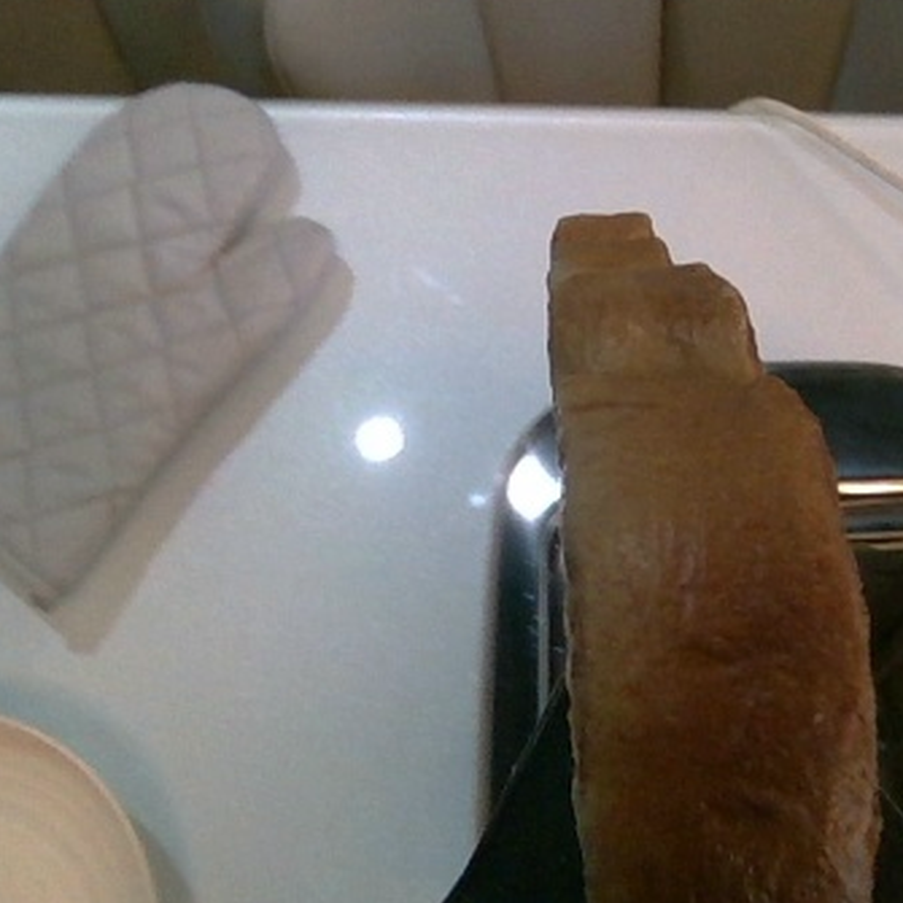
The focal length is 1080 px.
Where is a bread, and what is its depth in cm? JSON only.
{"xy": [726, 766], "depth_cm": 6.0}
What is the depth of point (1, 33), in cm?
84.5
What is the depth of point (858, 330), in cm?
53.2
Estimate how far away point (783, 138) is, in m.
0.589
